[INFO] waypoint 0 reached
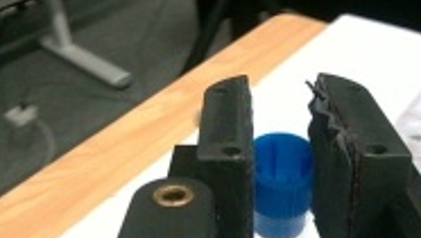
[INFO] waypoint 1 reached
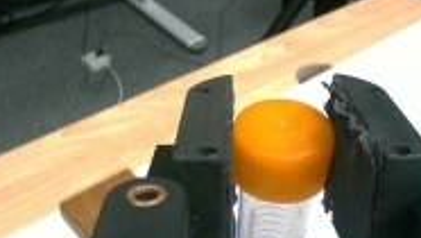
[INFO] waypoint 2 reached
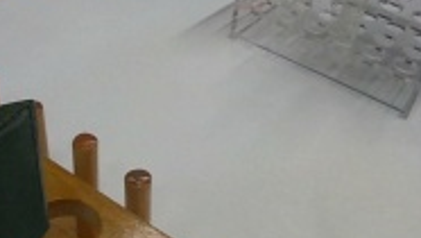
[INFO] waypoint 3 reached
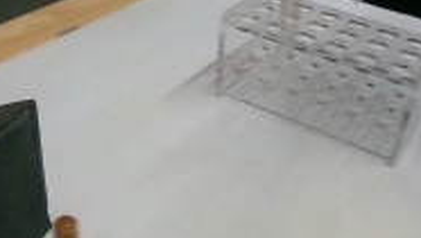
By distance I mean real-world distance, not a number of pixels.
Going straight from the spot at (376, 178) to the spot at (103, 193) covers 18.8 cm.
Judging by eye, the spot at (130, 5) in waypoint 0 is 220.6 cm from the camera.
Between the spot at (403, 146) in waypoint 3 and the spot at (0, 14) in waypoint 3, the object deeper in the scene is the spot at (0, 14) in waypoint 3.
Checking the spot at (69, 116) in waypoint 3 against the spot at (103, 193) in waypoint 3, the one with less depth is the spot at (103, 193) in waypoint 3.
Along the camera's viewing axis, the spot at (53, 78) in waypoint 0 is 175.3 cm out.
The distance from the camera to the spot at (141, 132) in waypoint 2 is 31.1 cm.
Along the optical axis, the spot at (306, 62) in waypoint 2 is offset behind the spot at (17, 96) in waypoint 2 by 6.1 cm.
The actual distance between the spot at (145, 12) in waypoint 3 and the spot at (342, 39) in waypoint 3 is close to 25.1 cm.
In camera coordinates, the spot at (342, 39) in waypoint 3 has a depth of 36.1 cm.
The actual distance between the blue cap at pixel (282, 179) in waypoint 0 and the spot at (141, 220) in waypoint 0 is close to 3.4 cm.
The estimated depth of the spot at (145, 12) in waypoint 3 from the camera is 53.8 cm.
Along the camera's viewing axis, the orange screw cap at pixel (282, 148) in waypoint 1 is 8.6 cm out.
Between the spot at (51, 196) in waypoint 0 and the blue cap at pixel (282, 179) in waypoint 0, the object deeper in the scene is the spot at (51, 196) in waypoint 0.
